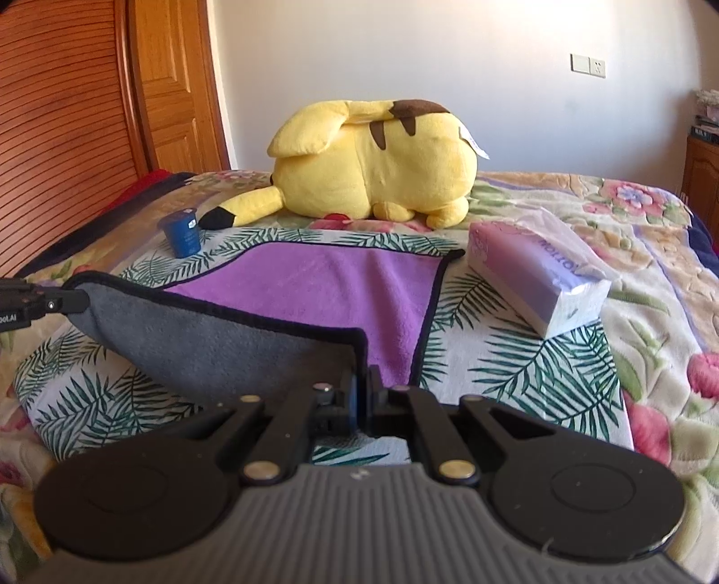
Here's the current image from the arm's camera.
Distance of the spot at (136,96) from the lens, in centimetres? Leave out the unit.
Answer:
66
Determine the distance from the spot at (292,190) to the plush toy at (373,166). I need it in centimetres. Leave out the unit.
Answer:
15
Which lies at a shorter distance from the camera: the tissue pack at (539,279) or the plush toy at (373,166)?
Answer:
tissue pack
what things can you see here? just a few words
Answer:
plush toy, two-sided towel, tissue pack, blue cup, bed, robot grippers
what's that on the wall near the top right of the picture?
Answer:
it's a white wall plate that looks like a switch or socket.
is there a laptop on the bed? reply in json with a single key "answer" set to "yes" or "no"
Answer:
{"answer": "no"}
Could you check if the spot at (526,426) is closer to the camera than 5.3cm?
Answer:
No.
